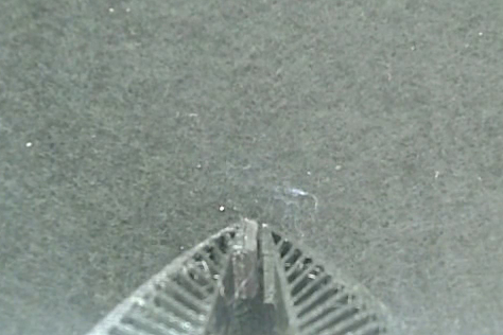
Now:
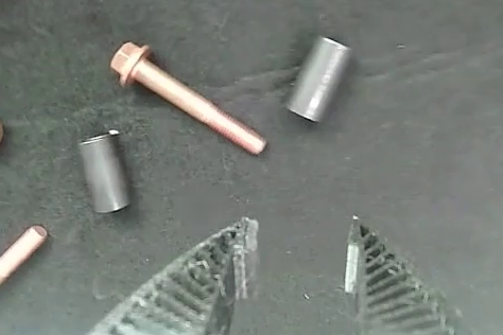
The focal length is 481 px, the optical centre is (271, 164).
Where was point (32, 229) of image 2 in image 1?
out of view
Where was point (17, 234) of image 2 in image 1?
out of view
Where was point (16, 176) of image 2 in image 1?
out of view
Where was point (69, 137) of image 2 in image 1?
out of view
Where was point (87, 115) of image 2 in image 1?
out of view
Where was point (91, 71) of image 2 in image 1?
out of view
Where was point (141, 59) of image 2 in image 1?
out of view
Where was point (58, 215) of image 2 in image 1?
out of view
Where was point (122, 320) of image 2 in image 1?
on the gripper
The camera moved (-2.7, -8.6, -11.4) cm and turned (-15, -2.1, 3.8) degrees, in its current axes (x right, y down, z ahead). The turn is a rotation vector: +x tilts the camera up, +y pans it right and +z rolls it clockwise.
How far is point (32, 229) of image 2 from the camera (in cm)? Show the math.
Match in image 1: out of view, so can't triangulate
Depth ≈ 24.5 cm
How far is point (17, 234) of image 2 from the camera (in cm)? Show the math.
Match in image 1: out of view, so can't triangulate
Depth ≈ 25.3 cm
